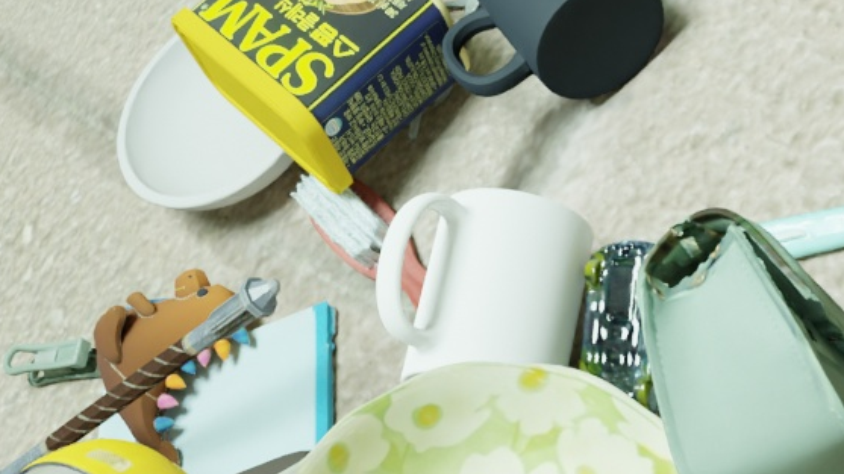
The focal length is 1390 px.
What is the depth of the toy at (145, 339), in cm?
79.1
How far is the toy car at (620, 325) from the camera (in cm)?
62.8
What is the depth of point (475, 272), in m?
0.604
